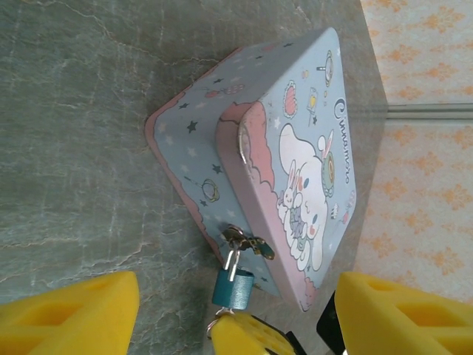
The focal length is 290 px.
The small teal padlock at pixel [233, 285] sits 0.106m from the gripper's fingertips.
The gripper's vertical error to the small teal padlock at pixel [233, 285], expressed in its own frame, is 0.076m down.
